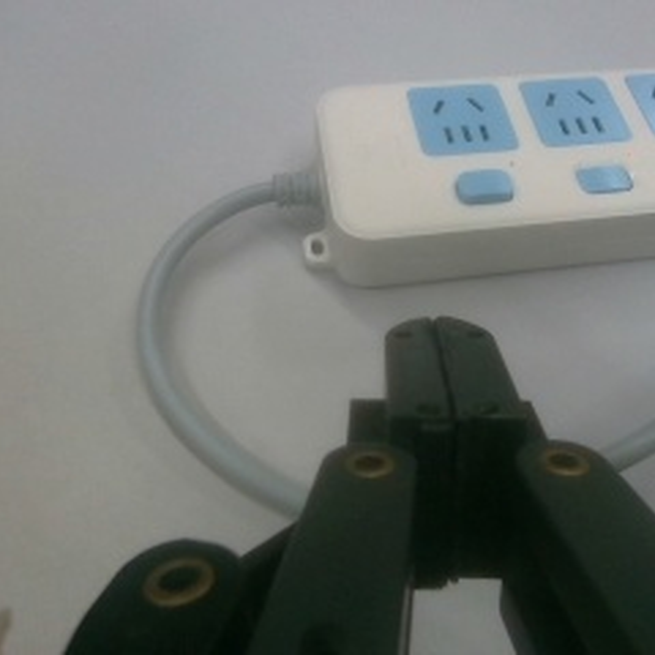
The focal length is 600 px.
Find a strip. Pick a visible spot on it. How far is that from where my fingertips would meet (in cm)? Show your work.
Where the fingertips would meet: at (428, 361), depth ≈ 11.2 cm
Strip: at (555, 170), depth ≈ 19.9 cm
Ahead = object depth − fingertip depth = 19.9 − 11.2 = 8.7 cm
Right of the fingertips ≈ 5.0 cm
Down from the fingertips ≈ -5.9 cm
Straight-line distance = √(ahead² + right² + down²) = √(8.7² + 5.0² + (-5.9)²) = 11.6 cm
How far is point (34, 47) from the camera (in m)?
0.257
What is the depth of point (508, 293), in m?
0.210
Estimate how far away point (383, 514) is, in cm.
6.3
